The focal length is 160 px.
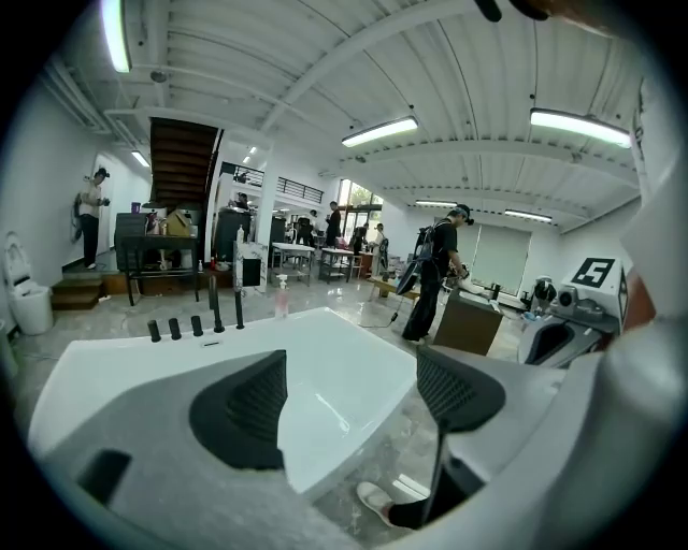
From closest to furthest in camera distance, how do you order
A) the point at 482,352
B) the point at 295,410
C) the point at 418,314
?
the point at 295,410
the point at 482,352
the point at 418,314

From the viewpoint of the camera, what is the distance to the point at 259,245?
225.9 cm

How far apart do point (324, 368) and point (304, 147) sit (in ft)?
12.04

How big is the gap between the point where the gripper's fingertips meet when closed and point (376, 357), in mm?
710

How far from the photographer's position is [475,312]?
3.579ft

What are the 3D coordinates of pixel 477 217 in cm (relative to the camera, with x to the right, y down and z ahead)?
(443.1, -190.3, 450.8)

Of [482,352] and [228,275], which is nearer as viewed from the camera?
[482,352]

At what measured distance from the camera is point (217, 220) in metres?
2.33

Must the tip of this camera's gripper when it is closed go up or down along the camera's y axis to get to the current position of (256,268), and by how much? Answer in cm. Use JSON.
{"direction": "up", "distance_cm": 13.1}

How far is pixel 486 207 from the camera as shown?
12.930ft

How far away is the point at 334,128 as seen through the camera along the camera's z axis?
85.46 inches

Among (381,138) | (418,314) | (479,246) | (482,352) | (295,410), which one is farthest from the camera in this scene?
(479,246)

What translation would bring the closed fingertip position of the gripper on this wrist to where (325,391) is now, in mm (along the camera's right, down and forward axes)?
(-143, 653, 723)

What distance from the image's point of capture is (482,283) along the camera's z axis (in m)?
4.78

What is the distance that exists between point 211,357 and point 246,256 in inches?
75.21

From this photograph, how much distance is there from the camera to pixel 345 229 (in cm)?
649.5

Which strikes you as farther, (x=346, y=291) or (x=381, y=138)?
(x=346, y=291)

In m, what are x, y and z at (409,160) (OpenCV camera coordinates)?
(1.240, -2.296, 2.797)

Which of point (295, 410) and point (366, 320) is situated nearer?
point (295, 410)

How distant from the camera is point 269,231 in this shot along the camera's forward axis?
2715 millimetres

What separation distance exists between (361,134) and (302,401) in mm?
2946

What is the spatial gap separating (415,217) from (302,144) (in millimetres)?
4836

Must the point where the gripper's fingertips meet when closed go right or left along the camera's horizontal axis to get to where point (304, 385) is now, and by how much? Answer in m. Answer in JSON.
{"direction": "left", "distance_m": 0.287}

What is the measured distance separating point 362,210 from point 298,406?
6.22m

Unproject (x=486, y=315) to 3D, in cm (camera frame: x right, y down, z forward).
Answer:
(109.5, 33.5, 103.2)

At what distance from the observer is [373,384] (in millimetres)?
634

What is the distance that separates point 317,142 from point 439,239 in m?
2.95
